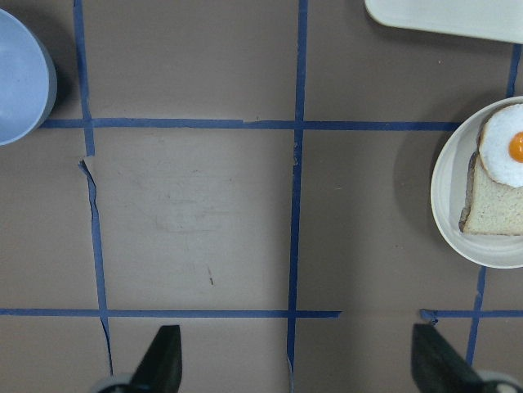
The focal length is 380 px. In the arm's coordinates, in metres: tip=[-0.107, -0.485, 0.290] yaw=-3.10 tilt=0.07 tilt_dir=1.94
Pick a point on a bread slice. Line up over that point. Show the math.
Bread slice: pixel (493, 210)
Where the gripper would land: (270, 202)
Gap right in the picture: about 0.260 m
Gap up in the picture: about -0.015 m
Picture right, in the arm's axes = (cos(yaw), sin(yaw)) = (cos(-3.10), sin(-3.10)) = (-0.999, -0.042)
Picture up, in the arm's axes = (-sin(yaw), cos(yaw)) = (0.042, -0.999)
Move = gap right * picture right + gap up * picture up = 0.260 * (-0.999, -0.042) + (-0.015) * (0.042, -0.999) = (-0.260, 0.004) m
Target = tip + move = (-0.107, -0.485) + (-0.260, 0.004) = (-0.367, -0.481) m
Distance to move = sqrt((-0.260)^2 + 0.004^2) = 0.260 m
Lined up to begin with (within 0.02 m)? 0.260 >= 0.02, so no
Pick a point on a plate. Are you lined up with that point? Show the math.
Plate: pixel (487, 250)
Where the gripper would land: (270, 202)
Gap right in the picture: about 0.262 m
Gap up in the picture: about -0.066 m
Picture right, in the arm's axes = (cos(yaw), sin(yaw)) = (cos(-3.10), sin(-3.10)) = (-0.999, -0.042)
Picture up, in the arm's axes = (-sin(yaw), cos(yaw)) = (0.042, -0.999)
Move = gap right * picture right + gap up * picture up = 0.262 * (-0.999, -0.042) + (-0.066) * (0.042, -0.999) = (-0.265, 0.055) m
Target = tip + move = (-0.107, -0.485) + (-0.265, 0.055) = (-0.372, -0.430) m
Distance to move = sqrt((-0.265)^2 + 0.055^2) = 0.271 m
Lined up (within 0.02 m)? 0.271 >= 0.02, so no
